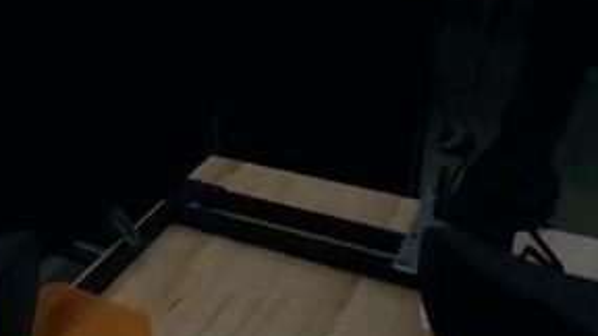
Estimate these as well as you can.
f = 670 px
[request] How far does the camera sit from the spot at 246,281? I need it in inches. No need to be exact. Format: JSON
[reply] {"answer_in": 31}
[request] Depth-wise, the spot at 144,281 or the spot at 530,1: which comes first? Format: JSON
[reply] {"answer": "spot at 530,1"}
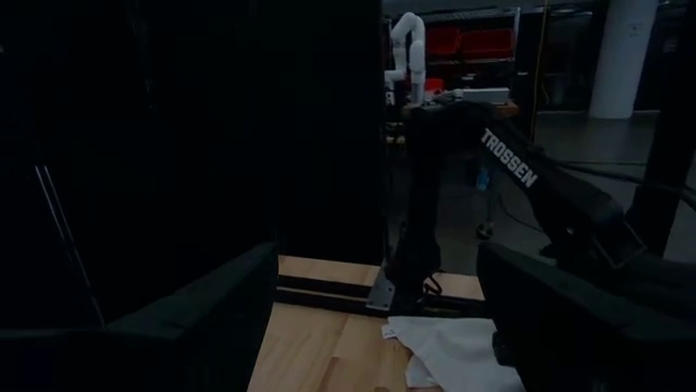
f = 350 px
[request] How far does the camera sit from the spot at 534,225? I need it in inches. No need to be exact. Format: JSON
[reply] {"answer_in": 106}
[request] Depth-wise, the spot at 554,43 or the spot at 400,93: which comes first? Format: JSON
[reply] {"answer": "spot at 400,93"}
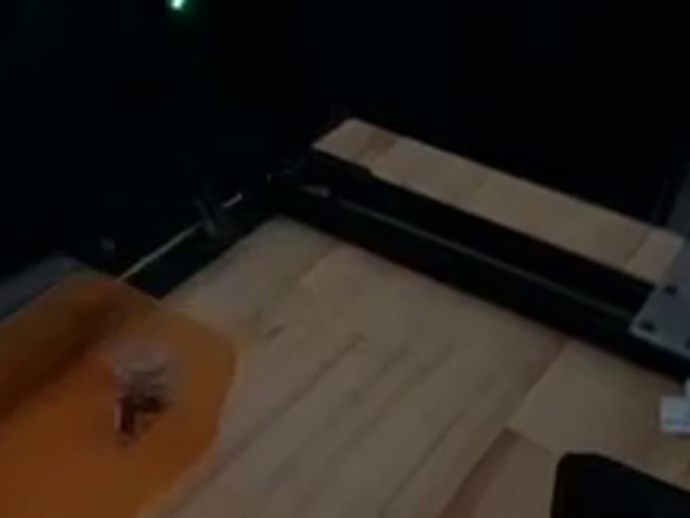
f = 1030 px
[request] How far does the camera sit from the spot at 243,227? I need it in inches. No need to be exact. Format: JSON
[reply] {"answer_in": 33}
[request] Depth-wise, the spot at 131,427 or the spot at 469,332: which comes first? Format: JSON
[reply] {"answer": "spot at 131,427"}
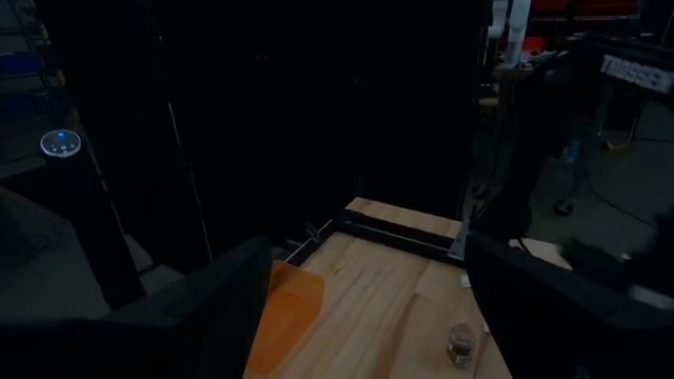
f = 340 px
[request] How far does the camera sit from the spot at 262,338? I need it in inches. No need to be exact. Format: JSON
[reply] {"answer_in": 23}
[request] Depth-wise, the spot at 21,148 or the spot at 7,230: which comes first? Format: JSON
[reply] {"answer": "spot at 7,230"}
